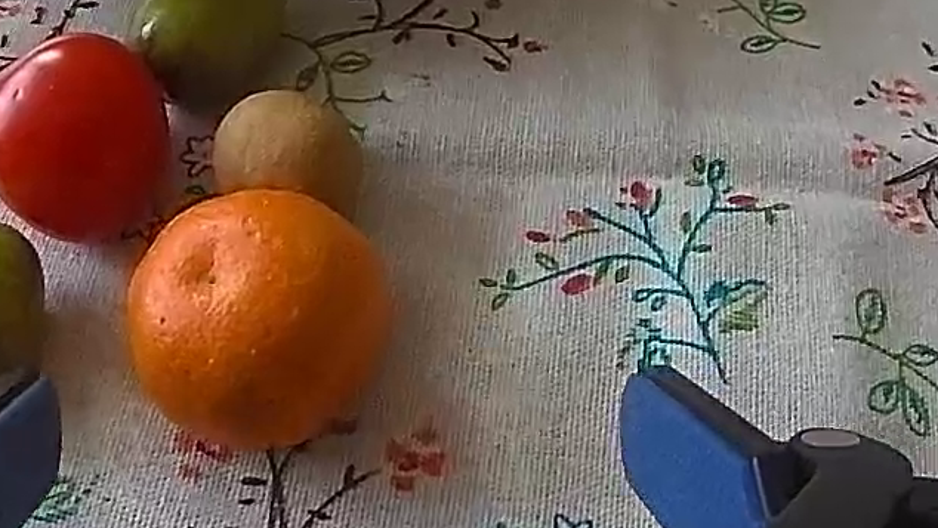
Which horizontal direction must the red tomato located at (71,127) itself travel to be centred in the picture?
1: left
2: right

2

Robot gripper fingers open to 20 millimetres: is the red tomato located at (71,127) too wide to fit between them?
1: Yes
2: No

1

